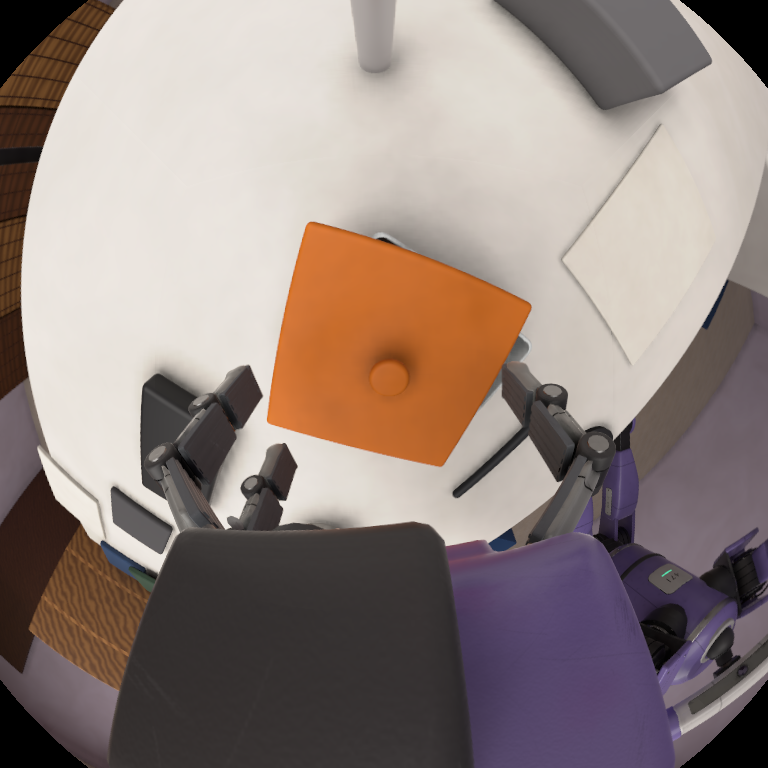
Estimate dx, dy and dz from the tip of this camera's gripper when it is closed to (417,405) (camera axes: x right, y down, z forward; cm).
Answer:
(2.4, 0.6, 5.7)

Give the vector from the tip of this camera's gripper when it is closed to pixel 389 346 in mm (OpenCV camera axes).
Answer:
(3, -34, 34)

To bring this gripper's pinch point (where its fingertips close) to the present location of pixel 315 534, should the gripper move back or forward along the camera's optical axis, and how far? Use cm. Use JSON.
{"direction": "back", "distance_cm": 12.9}

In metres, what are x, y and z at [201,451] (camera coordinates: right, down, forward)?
(-0.069, 0.025, 0.093)

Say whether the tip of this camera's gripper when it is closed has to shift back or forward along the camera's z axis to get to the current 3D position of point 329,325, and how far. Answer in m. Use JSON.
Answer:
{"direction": "forward", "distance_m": 0.026}

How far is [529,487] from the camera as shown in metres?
0.370

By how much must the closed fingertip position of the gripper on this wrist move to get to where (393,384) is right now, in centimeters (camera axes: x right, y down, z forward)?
(0.6, -0.9, 2.9)

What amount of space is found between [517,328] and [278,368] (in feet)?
0.546

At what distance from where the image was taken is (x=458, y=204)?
198 mm

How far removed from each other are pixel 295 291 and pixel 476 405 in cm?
15.0

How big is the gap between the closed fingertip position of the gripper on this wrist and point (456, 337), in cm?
6.9

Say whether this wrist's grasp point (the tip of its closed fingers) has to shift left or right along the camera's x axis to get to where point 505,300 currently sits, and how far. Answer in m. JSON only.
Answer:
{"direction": "right", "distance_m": 0.078}

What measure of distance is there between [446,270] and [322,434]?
0.150 metres

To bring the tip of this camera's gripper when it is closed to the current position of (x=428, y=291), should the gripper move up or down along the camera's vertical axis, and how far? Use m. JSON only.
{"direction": "up", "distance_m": 0.066}

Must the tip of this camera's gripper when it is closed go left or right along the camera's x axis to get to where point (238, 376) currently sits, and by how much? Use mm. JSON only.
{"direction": "left", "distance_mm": 71}

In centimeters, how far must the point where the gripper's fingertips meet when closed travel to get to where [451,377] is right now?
6.7

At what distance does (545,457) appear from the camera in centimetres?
10.4

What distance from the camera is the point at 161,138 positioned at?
145 millimetres

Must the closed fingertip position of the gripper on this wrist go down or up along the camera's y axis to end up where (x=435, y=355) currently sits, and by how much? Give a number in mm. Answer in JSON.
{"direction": "up", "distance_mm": 28}

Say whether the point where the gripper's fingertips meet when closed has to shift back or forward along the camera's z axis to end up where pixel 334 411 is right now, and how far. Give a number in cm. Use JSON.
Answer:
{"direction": "forward", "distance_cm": 5.9}
